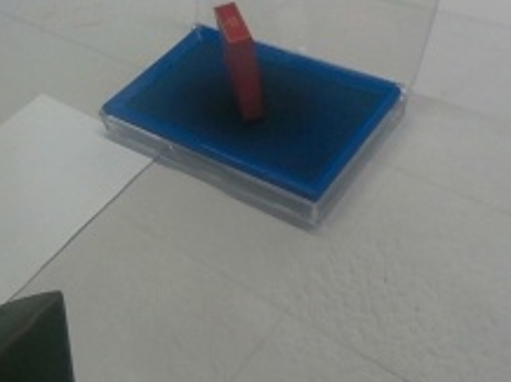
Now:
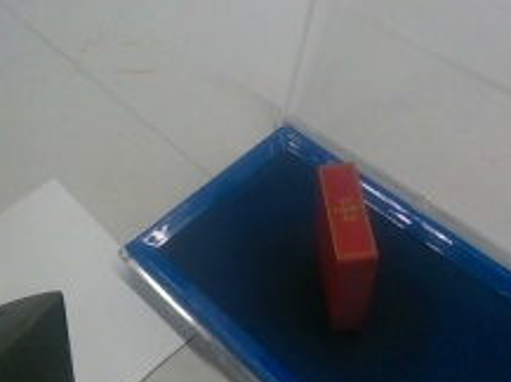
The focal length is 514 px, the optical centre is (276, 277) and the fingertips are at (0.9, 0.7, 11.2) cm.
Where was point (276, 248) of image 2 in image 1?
[204, 90]
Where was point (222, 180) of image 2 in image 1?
[162, 61]
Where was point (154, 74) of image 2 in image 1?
[101, 24]
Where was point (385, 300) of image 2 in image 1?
[276, 102]
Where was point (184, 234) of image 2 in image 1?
[142, 94]
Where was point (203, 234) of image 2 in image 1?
[155, 92]
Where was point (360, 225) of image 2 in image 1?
[241, 26]
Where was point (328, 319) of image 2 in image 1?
[240, 113]
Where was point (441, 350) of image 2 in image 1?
[314, 118]
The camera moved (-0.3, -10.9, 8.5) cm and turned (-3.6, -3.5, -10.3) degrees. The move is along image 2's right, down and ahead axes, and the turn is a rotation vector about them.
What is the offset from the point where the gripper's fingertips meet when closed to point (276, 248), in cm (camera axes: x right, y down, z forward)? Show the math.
In image 1: (204, 90)
Lens distortion: small
With the camera's turn undone = (204, 90) rotated by (3.6, 3.5, 10.3) degrees = (272, 46)
Shift in y = 46 - 248 = -202 px
Pixels from centre = 46 - 277 = -231 px
Depth = (focal length × move down - pixels from centre × move ahead) / shift = (514 × (-10.9) - (-231) × 8.5) / (-202) = (-5602.6 - (-1963.5)) / (-202) = -3639.1 / (-202) = 18.0 cm
Right of the camera = (x - centre x) × depth / focal length = (276 - 276) × 18.0 / 514 = 0.0 cm
Down from the camera = (y - centre y) × depth / focal length = (248 - 277) × 18.0 / 514 = -1.0 cm
Offset = (right, down, depth) - fingertips = (0.0, -1.0, 18.0) - (0.9, 0.7, 11.2) = (-0.9, -1.7, 6.8) cm
If I closed now, would that point be between the fingertips? no
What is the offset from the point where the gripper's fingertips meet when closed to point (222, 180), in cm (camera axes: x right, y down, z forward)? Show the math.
In image 1: (162, 61)
Lens distortion: small
With the camera's turn undone = (162, 61) rotated by (3.6, 3.5, 10.3) degrees = (235, 10)
Shift in y = 10 - 180 = -170 px
Pixels from centre = 10 - 277 = -267 px
Depth = (focal length × move down - pixels from centre × move ahead) / shift = (514 × (-10.9) - (-267) × 8.5) / (-170) = (-5602.6 - (-2269.5)) / (-170) = -3333.1 / (-170) = 19.6 cm
Right of the camera = (x - centre x) × depth / focal length = (222 - 276) × 19.6 / 514 = -2.1 cm
Down from the camera = (y - centre y) × depth / focal length = (180 - 277) × 19.6 / 514 = -3.7 cm
Offset = (right, down, depth) - fingertips = (-2.1, -3.7, 19.6) - (0.9, 0.7, 11.2) = (-3.0, -4.4, 8.4) cm
If I closed now, would that point be between the fingertips? no
